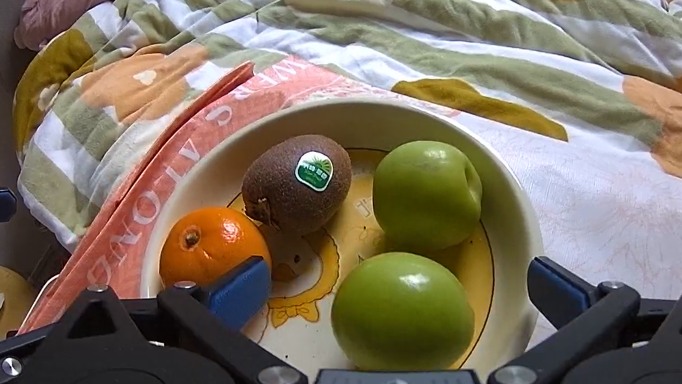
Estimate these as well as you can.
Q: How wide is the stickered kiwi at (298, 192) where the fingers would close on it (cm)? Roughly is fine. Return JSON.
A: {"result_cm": 5}
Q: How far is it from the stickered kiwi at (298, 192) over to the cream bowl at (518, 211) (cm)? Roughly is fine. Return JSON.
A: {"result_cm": 10}
